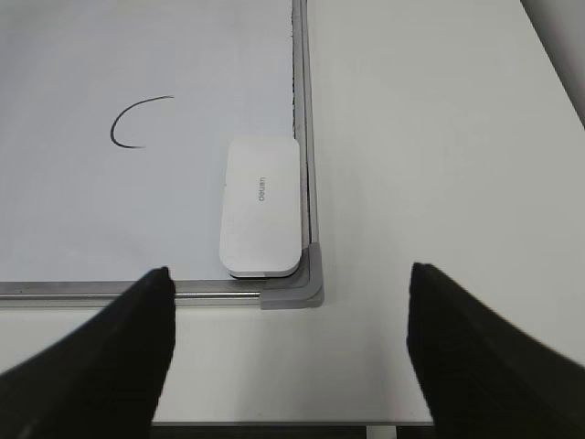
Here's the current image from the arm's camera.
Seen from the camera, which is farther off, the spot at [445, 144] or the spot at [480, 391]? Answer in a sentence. Looking at the spot at [445, 144] and the spot at [480, 391], the one further back is the spot at [445, 144].
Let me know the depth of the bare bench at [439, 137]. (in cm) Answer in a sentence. Relative to the camera, the bare bench at [439, 137] sits at a depth of 41.9 cm.
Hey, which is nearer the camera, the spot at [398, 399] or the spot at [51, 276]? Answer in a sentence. The spot at [398, 399] and the spot at [51, 276] differ in depth, and the closer of them is the spot at [398, 399].
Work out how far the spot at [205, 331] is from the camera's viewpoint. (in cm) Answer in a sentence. The range from the camera to the spot at [205, 331] is 31.8 cm.
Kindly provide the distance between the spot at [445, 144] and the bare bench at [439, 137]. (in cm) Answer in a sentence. The actual distance between the spot at [445, 144] and the bare bench at [439, 137] is close to 0.9 cm.
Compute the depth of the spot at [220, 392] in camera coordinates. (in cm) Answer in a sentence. The range from the camera to the spot at [220, 392] is 29.5 cm.
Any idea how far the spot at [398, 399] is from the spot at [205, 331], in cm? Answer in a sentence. The distance from the spot at [398, 399] to the spot at [205, 331] is 13.7 cm.
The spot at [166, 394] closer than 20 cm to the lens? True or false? false
